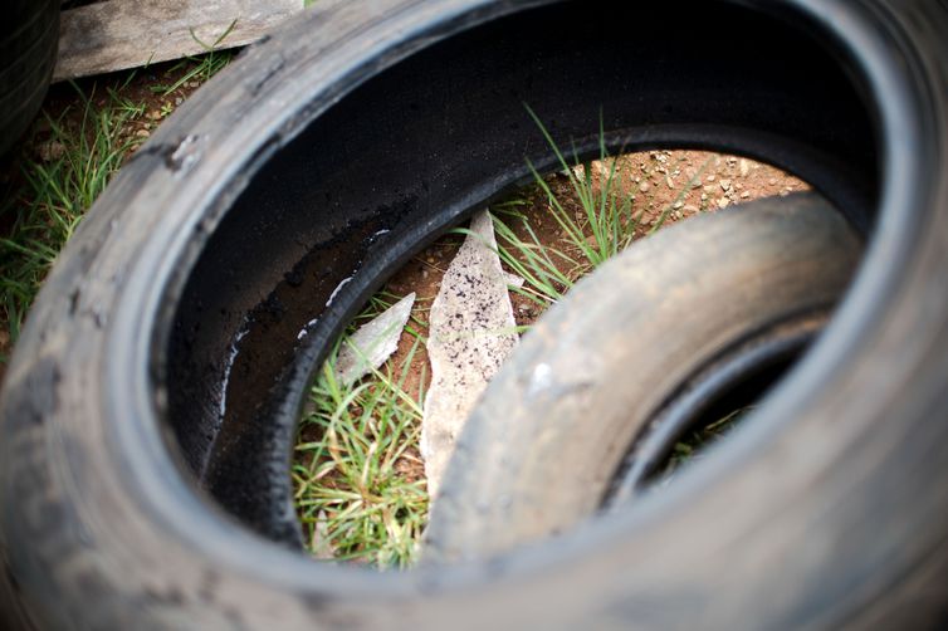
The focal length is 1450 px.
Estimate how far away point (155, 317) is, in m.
0.989
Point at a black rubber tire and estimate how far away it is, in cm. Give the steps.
Pixel: (633, 363)
Edge pixels: (425, 548), (829, 205)
Span in the image = √((829 - 425)² + (548 - 205)²) = 530 px
Actual span ≈ 38.0 cm
Depth = focal length · actual span / span in the image = 1450 · 38.0 / 530 = 104.0 cm
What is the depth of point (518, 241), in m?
1.317
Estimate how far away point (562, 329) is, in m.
1.054
